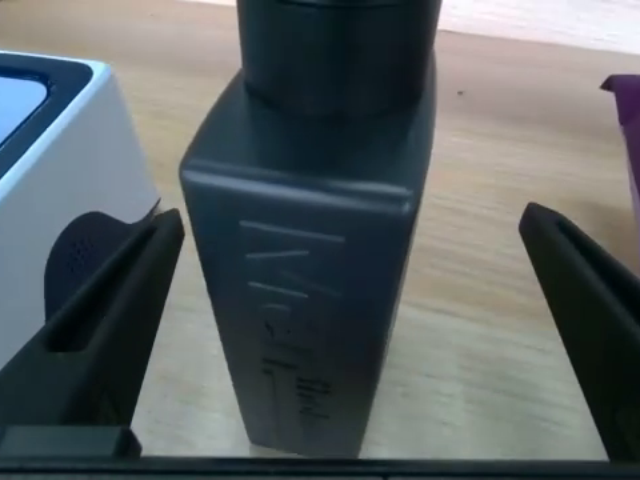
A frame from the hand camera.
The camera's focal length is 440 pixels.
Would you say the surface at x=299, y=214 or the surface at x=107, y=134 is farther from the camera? surface at x=107, y=134
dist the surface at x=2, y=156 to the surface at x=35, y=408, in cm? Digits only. 9
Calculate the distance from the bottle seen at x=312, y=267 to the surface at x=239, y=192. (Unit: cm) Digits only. 2
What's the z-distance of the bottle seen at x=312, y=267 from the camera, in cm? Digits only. 7
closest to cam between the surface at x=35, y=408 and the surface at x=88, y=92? surface at x=35, y=408
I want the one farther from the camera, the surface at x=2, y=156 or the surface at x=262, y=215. surface at x=2, y=156
